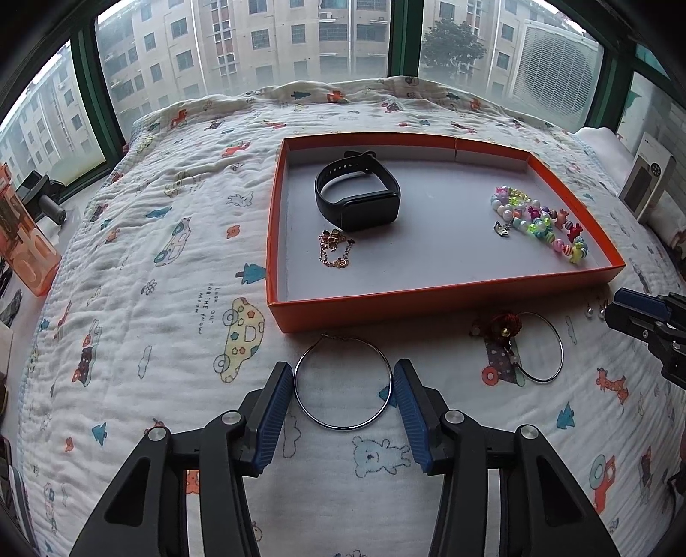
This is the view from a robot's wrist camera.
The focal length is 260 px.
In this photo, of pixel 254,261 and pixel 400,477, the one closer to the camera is pixel 400,477.
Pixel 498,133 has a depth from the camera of 32 cm.
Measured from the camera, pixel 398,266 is 16 cm away.
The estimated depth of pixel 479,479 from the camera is 5 cm.
